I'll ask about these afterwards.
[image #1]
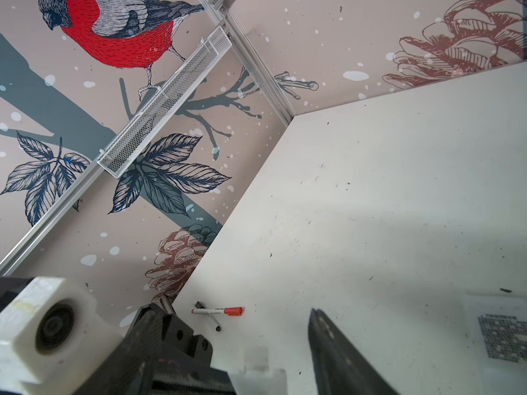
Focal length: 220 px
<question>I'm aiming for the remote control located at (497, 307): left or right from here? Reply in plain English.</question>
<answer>In this image, the remote control located at (497, 307) sits on the gripper's right.</answer>
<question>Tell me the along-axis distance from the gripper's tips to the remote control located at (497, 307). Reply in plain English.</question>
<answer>The approach depth from the fingertips to the remote control located at (497, 307) is about 91 mm.</answer>
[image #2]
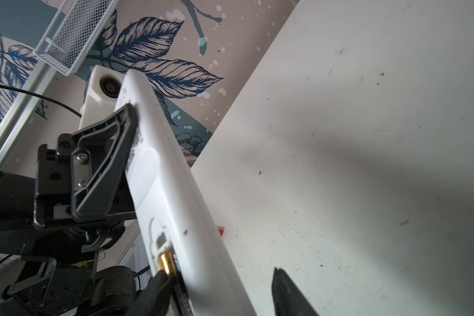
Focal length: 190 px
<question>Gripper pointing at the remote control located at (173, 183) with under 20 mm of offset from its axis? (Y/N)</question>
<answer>N</answer>
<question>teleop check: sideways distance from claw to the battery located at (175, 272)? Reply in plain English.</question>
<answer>The side offset from the fingertips to the battery located at (175, 272) works out to 21 mm to the left.</answer>
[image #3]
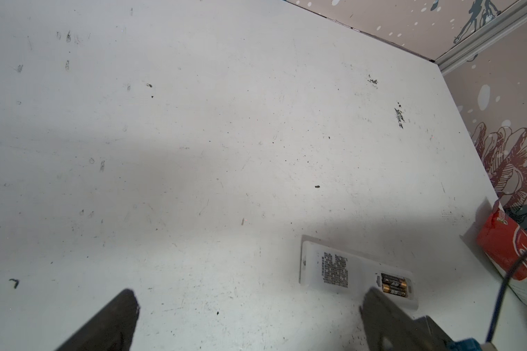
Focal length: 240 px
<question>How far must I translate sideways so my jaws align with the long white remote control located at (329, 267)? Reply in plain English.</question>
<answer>The TCP must translate sideways to align with the long white remote control located at (329, 267), by 98 mm to the right.</answer>
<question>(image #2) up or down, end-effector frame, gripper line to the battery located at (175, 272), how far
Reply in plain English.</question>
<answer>The TCP, moving up or down in the tool frame to center on the battery located at (175, 272), needs to go 5 mm up.</answer>
